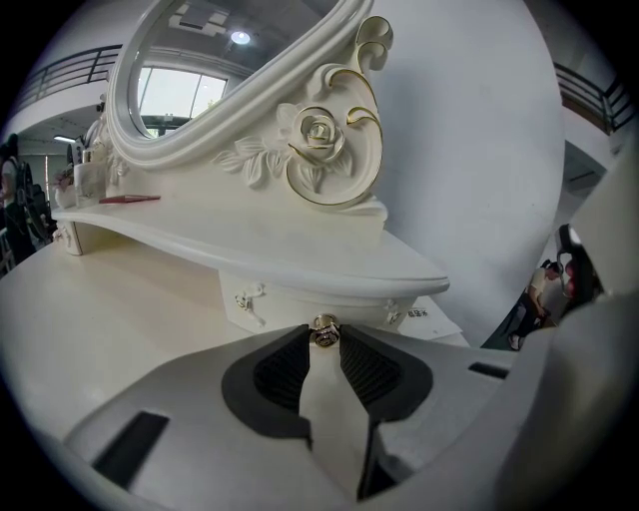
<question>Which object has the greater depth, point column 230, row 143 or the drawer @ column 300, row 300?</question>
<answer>point column 230, row 143</answer>
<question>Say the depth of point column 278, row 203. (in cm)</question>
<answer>18.0</answer>
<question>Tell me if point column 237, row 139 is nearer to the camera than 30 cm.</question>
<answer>Yes.</answer>
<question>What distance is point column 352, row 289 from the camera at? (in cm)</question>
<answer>7.8</answer>
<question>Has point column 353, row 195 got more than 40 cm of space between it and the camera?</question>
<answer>No.</answer>
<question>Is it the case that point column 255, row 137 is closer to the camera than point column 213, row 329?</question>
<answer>No.</answer>
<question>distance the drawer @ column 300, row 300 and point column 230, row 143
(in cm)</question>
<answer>20.7</answer>
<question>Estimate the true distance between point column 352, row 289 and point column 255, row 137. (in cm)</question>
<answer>20.5</answer>
